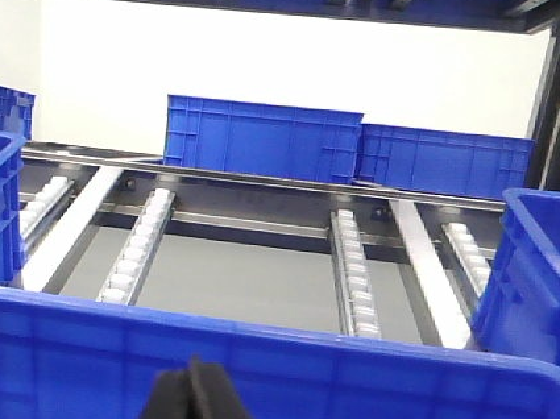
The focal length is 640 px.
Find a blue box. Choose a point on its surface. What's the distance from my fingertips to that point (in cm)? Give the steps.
Where the fingertips would meet: pixel (190, 415), depth ≈ 11.7 cm
Blue box: pixel (277, 141), depth ≈ 126.8 cm
Forward = object depth - fingertip depth = 126.8 - 11.7 = 115.1 cm
Right of the fingertips ≈ 17.8 cm
Down from the fingertips ≈ -22.6 cm
Total distance = √(forward² + right² + down²) = √(115.1² + 17.8² + (-22.6)²) = 118.6 cm
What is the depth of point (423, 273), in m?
0.763
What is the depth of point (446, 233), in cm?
92.8
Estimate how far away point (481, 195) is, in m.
1.480
